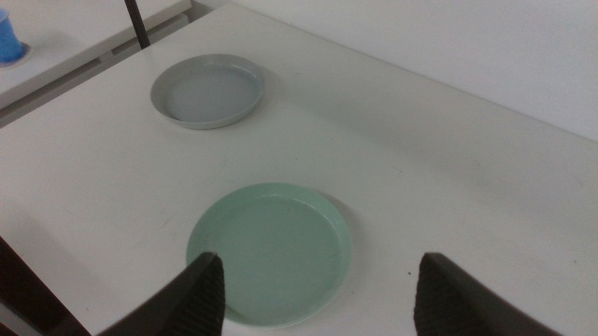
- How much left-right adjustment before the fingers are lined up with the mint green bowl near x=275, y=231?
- 1.5 in to the left.
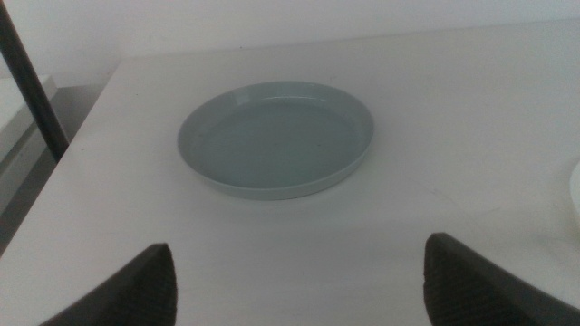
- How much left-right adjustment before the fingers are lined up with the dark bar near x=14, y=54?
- 9.8 in to the left.
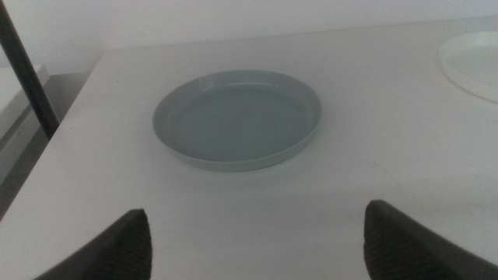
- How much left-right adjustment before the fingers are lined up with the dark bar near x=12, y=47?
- 9.8 in to the left.
